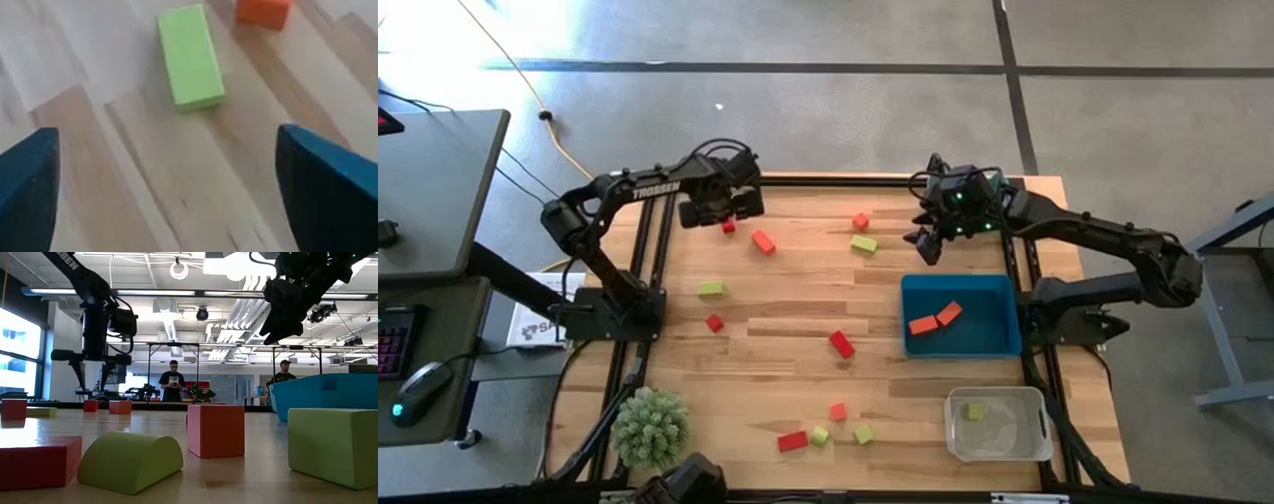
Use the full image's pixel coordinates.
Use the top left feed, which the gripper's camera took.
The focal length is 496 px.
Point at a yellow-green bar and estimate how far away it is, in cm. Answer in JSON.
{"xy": [191, 58], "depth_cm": 29.1}
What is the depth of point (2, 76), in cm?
32.5
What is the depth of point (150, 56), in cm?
31.4
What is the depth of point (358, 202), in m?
0.074
